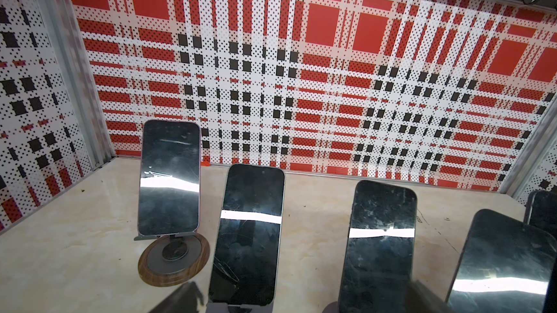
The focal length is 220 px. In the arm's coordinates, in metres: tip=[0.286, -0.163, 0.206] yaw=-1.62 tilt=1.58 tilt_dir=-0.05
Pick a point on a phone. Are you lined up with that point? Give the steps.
Phone: pixel (246, 234)
Where the gripper would land, going straight down: below the image
Offset right in the image ≈ -0.046 m
Offset up in the image ≈ 0.130 m
Image right, in the arm's axes = (cos(yaw), sin(yaw)) = (cos(-1.62), sin(-1.62)) = (-0.049, -0.999)
Image up, in the arm's axes = (-sin(yaw), cos(yaw)) = (0.999, -0.049)
Move = offset right × image right + offset up × image up = -0.046 × (-0.049, -0.999) + 0.130 × (0.999, -0.049) = (0.132, 0.040) m
Target = tip + move = (0.286, -0.163) + (0.132, 0.040) = (0.418, -0.123) m
Distance to move = √(0.132² + 0.040²) = 0.138 m
Lined up (within 0.02 m)? 0.138 ≥ 0.02, so no
